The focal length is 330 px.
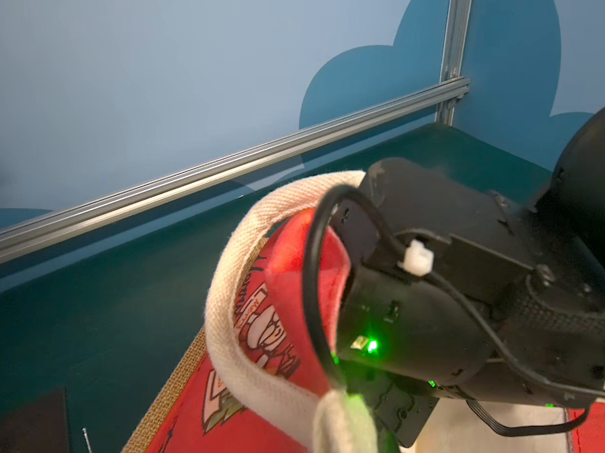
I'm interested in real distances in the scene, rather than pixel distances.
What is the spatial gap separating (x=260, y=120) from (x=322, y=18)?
0.662 ft

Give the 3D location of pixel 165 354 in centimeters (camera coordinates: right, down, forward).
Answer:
(-16.0, 14.6, 42.6)

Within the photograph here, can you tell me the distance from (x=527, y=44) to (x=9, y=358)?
0.966 meters

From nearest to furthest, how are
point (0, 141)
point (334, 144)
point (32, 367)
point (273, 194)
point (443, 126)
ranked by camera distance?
1. point (273, 194)
2. point (32, 367)
3. point (0, 141)
4. point (334, 144)
5. point (443, 126)

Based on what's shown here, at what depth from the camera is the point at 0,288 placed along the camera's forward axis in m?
0.550

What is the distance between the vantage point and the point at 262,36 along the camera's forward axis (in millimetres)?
583

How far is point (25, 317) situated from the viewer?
1.672 feet

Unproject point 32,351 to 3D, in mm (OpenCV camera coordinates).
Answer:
(-325, 145, 464)

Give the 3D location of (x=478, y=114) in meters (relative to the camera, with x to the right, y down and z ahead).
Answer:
(0.444, -0.263, 0.775)

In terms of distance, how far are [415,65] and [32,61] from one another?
2.182 ft

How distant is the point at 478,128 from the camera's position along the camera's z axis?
78.9cm

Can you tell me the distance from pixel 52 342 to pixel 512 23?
0.930 meters

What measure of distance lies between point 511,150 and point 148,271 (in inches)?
30.94

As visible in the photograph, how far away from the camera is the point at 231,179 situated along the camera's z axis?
640 mm

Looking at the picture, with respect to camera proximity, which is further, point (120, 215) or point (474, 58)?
point (474, 58)

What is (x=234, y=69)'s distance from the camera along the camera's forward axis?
1.929 feet

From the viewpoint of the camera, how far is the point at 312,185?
5.15 inches

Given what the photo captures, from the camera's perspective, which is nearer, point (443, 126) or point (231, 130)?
point (231, 130)

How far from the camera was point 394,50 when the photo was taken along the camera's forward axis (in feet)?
2.333

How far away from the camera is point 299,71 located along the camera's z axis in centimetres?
63.7

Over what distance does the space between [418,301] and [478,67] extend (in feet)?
2.740

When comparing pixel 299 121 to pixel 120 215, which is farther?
pixel 299 121

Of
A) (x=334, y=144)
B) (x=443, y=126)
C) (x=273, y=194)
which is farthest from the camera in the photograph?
(x=443, y=126)
